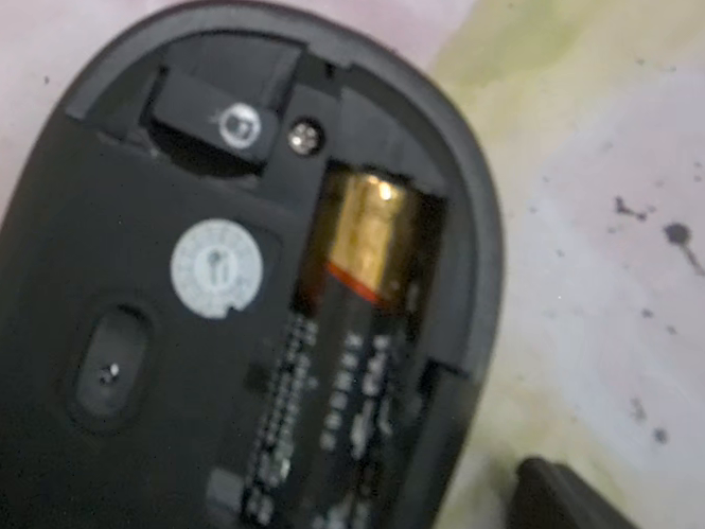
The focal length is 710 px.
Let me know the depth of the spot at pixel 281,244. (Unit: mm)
approx. 82mm

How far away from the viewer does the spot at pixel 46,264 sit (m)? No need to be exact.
approx. 0.08m

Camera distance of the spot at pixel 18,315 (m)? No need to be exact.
approx. 0.08m

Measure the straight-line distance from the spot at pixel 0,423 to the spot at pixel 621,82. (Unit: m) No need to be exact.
approx. 0.10m

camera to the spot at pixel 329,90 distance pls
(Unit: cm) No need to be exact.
approx. 8cm

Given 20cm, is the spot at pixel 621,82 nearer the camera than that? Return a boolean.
true

